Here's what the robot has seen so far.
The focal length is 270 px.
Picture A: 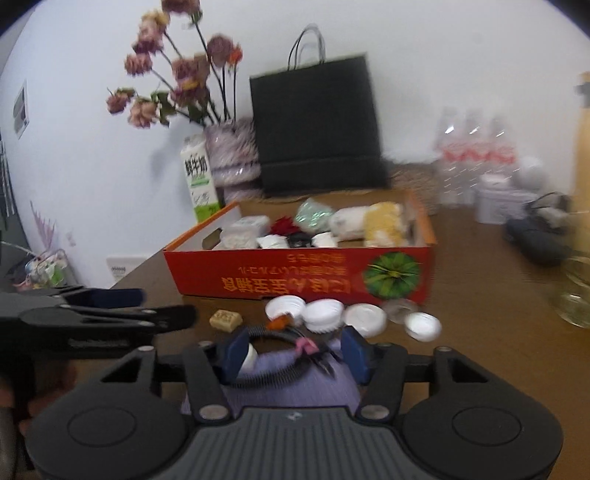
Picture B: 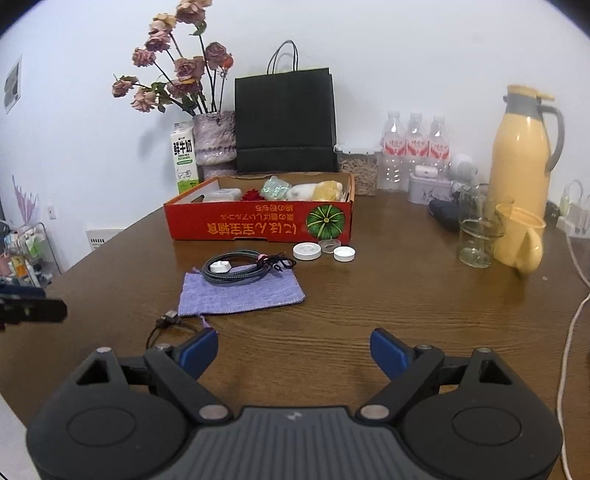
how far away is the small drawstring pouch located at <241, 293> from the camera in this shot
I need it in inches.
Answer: Along the camera's viewing axis, the small drawstring pouch located at <241, 293> is 12 in out.
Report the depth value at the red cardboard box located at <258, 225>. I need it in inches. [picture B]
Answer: From the lens, the red cardboard box located at <258, 225> is about 17 in away.
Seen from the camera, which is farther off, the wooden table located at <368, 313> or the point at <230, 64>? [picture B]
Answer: Between the wooden table located at <368, 313> and the point at <230, 64>, the one lying at greater depth is the point at <230, 64>.
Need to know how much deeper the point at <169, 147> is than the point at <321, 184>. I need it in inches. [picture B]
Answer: The offset in depth of the point at <169, 147> relative to the point at <321, 184> is 11 in.
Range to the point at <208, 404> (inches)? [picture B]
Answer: The range from the camera to the point at <208, 404> is 2 in.
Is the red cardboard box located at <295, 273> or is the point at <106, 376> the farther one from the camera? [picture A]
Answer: Ranking the red cardboard box located at <295, 273> and the point at <106, 376> by depth, the farther comes out as the red cardboard box located at <295, 273>.
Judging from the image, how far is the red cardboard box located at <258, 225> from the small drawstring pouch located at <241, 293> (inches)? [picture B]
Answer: A string stretched from the red cardboard box located at <258, 225> to the small drawstring pouch located at <241, 293> would measure 6 in.
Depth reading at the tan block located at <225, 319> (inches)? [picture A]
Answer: The estimated depth of the tan block located at <225, 319> from the camera is 11 in.
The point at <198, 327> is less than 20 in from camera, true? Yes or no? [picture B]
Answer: Yes
